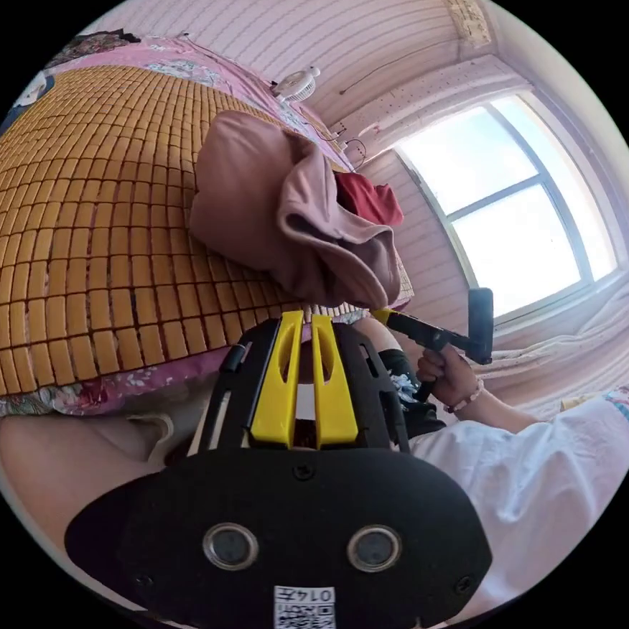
How far from the camera would you say pixel (238,299) is, in mm? Format: JSON
=> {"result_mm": 283}
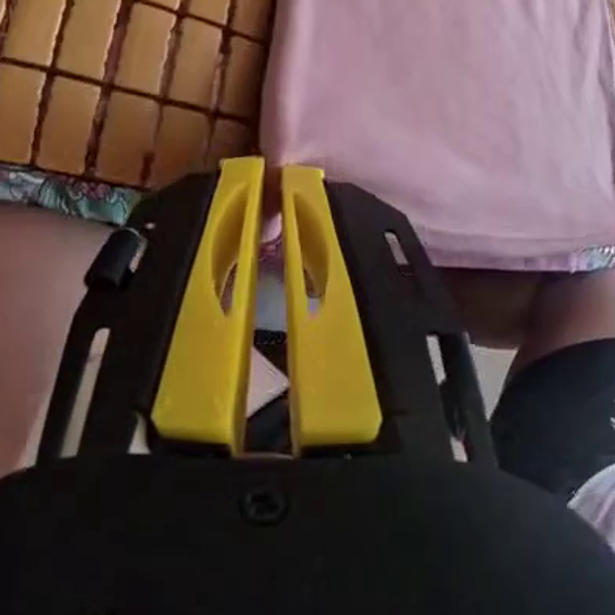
How far from the camera would you say pixel (19,145) is, in mm? Format: JSON
=> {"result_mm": 163}
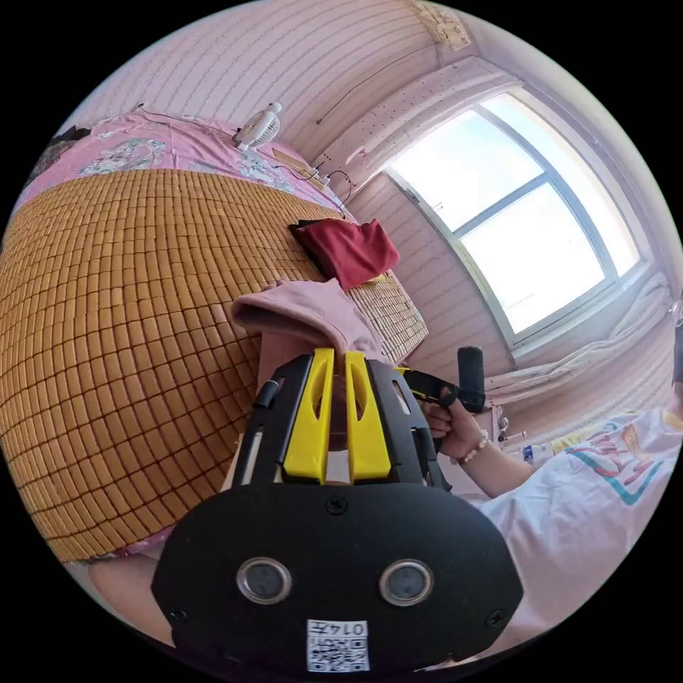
How far from the camera would you say pixel (388,299) is, in mm? Format: JSON
=> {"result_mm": 970}
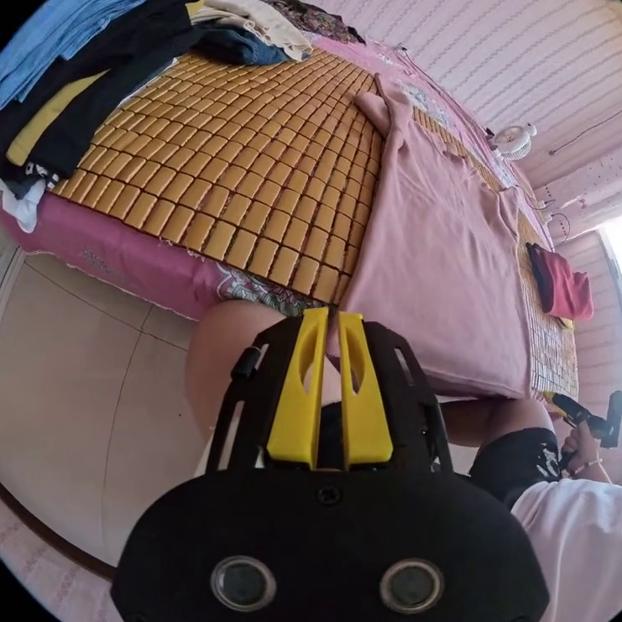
How far from the camera would you say pixel (359,143) is, in mm? Format: JSON
=> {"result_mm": 402}
